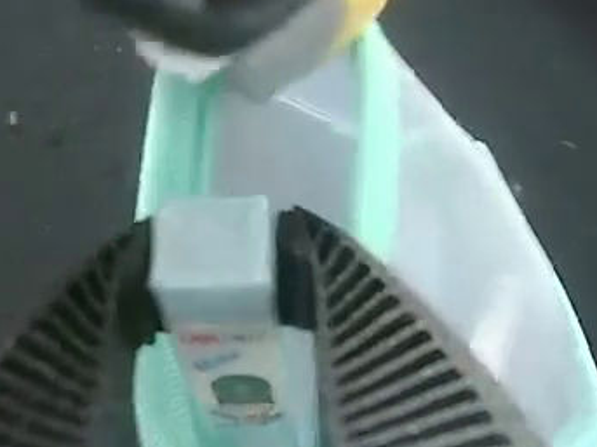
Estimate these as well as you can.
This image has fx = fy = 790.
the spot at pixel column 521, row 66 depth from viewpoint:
0.374 m.
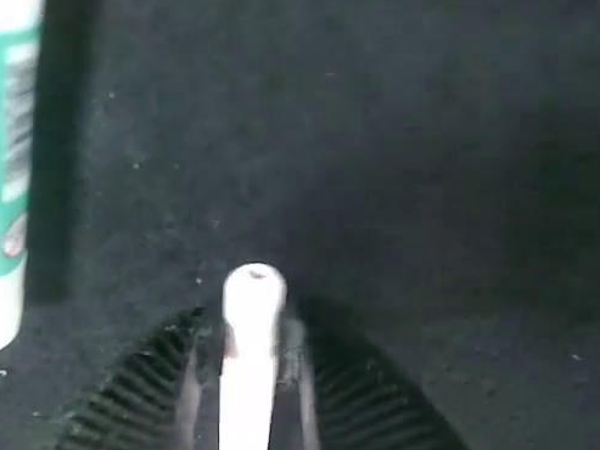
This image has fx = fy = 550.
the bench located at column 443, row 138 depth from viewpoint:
0.101 m.
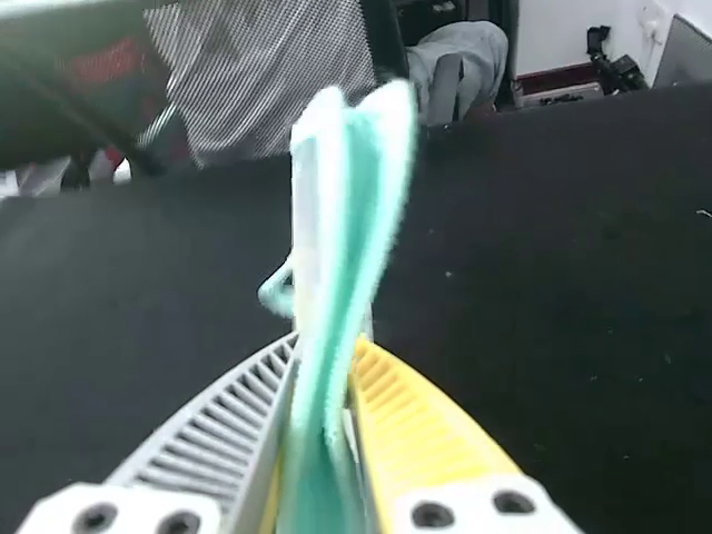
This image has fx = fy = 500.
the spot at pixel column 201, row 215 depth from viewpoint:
0.502 m.
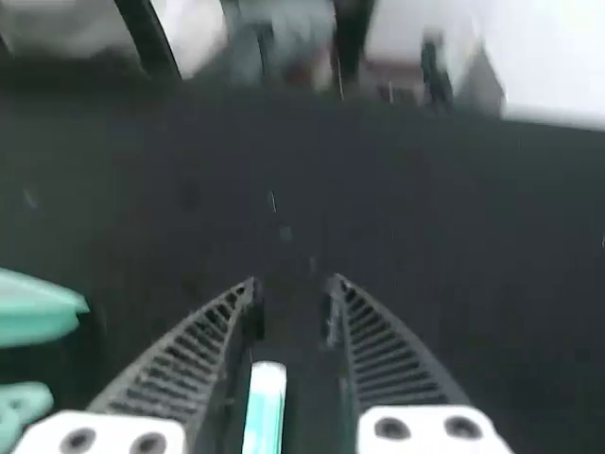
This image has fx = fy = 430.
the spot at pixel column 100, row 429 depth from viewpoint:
0.073 m.
